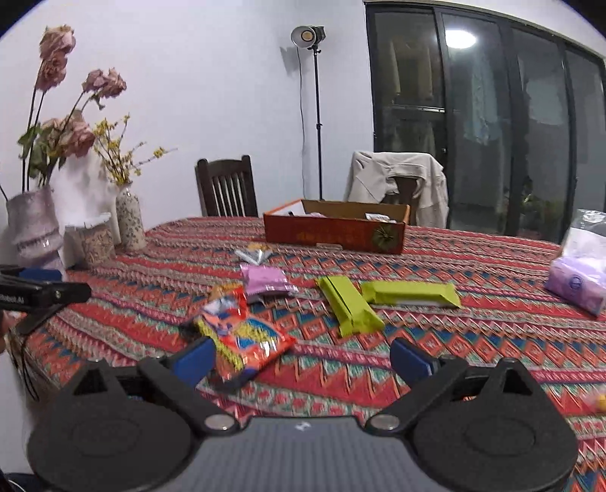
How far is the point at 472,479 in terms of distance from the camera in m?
0.03

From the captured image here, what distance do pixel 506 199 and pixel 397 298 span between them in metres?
2.09

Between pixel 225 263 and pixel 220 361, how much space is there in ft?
1.07

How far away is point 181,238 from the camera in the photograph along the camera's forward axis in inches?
30.02

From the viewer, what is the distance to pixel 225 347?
27.6 centimetres

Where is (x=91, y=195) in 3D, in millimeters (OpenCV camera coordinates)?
(-613, -224, 616)

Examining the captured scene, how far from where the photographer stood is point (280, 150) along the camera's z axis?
1.69 meters

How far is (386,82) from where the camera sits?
5.709 ft

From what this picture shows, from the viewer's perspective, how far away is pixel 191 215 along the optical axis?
1.07m

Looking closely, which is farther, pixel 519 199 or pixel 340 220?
pixel 519 199

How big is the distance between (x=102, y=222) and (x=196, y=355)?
68.0 centimetres

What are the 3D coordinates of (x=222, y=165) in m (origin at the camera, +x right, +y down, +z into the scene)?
(-0.369, -0.489, 1.168)

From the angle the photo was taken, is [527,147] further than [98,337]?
Yes

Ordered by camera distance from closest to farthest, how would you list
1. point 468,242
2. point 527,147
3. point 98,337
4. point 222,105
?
1. point 98,337
2. point 468,242
3. point 222,105
4. point 527,147

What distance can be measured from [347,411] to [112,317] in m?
0.38

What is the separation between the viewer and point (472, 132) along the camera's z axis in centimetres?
166.2

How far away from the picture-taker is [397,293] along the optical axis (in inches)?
14.97
